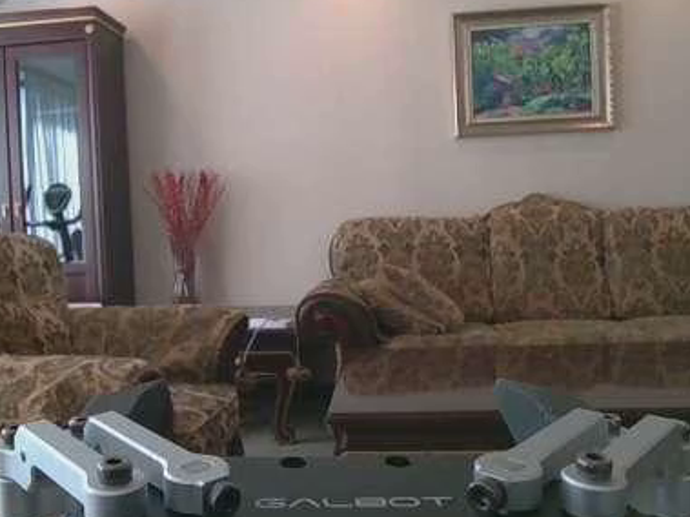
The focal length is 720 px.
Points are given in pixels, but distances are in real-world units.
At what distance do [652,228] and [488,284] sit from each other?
0.78m

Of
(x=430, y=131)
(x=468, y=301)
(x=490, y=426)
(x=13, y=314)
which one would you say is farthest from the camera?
(x=430, y=131)

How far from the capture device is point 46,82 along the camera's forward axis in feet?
11.30

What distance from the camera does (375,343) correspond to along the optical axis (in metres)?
2.92

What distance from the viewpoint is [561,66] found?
3652mm

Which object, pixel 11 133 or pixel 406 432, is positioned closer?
pixel 406 432

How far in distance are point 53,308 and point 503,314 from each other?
2.03 meters

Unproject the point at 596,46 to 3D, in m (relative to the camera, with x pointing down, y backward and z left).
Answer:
(-1.064, -3.632, -1.251)

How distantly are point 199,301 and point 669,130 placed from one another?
252.6 centimetres

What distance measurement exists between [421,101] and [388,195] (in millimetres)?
517

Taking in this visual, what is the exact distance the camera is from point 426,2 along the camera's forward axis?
3.69 metres

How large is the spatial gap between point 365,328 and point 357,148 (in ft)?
3.94

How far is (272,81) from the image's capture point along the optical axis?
3.76 m

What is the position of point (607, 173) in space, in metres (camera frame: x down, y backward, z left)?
(-0.428, -3.676, -1.308)

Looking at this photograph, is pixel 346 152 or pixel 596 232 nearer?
pixel 596 232

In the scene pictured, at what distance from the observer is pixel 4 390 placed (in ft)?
4.80

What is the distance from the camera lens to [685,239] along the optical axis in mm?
3349

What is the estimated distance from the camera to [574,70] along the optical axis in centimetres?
364.8

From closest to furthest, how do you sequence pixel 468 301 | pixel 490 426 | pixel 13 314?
pixel 490 426
pixel 13 314
pixel 468 301

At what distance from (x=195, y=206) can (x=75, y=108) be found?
0.78m

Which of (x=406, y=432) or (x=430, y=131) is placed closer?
(x=406, y=432)

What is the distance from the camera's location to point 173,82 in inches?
149.26

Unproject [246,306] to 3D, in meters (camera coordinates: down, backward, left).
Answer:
(0.254, -3.806, 0.527)
